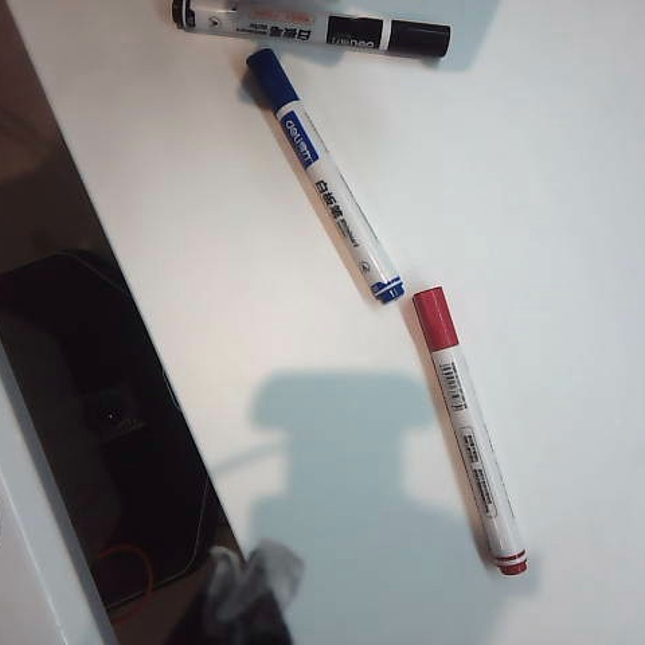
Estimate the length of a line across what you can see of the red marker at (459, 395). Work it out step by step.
Real size ≈ 14.5 cm
Endpoints: (427, 290), (514, 574)
Size in the image = sqrt((514 - 427)^2 + (574 - 290)^2) = 297 px
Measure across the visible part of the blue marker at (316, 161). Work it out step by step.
Real size ≈ 14.5 cm
Endpoints: (255, 52), (393, 299)
Size in the image = sqrt((393 - 255)^2 + (299 - 52)^2) = 283 px
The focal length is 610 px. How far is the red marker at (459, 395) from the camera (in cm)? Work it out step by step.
Depth = focal length * real size / size in the image = 610 * 14.5 / 297 = 29.8 cm
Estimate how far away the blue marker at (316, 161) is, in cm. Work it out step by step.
Depth = focal length * real size / size in the image = 610 * 14.5 / 283 = 31.3 cm
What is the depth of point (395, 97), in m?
0.33
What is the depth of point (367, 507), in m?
0.31
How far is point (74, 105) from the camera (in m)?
0.32
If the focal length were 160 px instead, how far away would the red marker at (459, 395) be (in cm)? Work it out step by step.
Depth = focal length * real size / size in the image = 160 * 14.5 / 297 = 7.8 cm
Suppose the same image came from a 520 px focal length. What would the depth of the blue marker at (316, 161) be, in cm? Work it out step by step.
Depth = focal length * real size / size in the image = 520 * 14.5 / 283 = 26.6 cm
